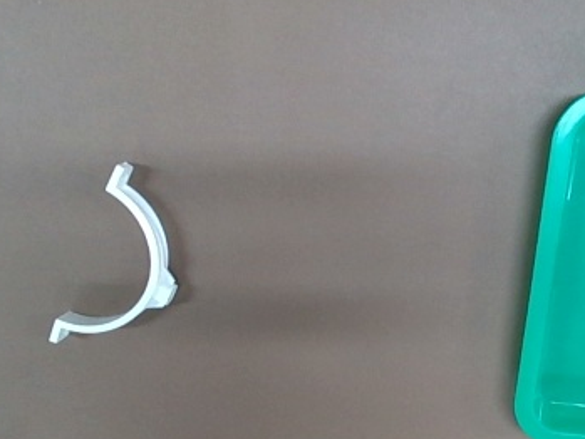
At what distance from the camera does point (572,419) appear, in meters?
Point (572,419) sits about 0.460 meters away.
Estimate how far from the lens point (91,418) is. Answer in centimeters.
55.2 centimeters or so.
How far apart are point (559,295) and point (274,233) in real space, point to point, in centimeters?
About 22.0 centimeters apart.
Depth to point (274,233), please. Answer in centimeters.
Roughly 49.7 centimeters.
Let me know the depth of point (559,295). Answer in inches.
18.2 inches from the camera.
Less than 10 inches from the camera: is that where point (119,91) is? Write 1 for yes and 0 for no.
0
